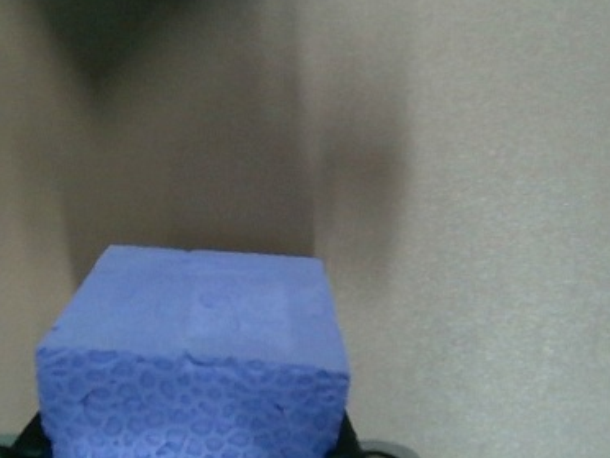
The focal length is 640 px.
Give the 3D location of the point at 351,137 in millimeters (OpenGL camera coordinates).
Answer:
(12, 25, -170)

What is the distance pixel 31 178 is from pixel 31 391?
2.74 inches

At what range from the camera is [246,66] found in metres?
0.167

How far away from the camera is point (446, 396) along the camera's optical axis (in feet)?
0.619

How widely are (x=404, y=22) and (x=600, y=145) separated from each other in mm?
58

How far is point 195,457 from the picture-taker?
0.123m

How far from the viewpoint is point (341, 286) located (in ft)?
0.597

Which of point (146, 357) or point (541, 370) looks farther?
point (541, 370)

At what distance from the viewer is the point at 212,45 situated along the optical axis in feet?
0.546

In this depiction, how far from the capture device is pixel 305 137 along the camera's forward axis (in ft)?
0.562

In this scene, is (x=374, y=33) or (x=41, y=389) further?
(x=374, y=33)

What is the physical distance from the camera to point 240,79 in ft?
0.552

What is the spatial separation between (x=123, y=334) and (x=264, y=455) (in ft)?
0.116

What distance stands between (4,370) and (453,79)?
0.528 feet

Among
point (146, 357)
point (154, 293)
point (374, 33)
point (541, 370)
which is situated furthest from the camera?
point (541, 370)

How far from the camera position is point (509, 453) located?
19.2 centimetres

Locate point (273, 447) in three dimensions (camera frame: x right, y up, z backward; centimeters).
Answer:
(-0.6, -4.1, -12.2)

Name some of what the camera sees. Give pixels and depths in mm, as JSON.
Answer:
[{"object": "purple block", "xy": [187, 417], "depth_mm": 119}]
